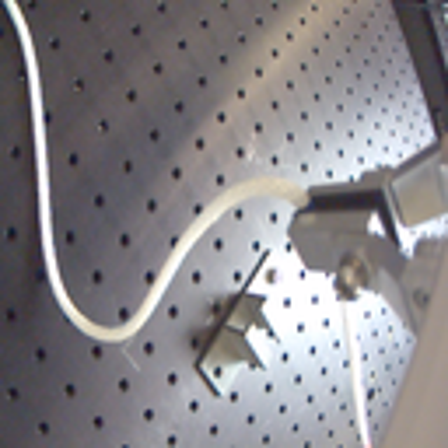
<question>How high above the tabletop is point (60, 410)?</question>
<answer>~0 mm.</answer>
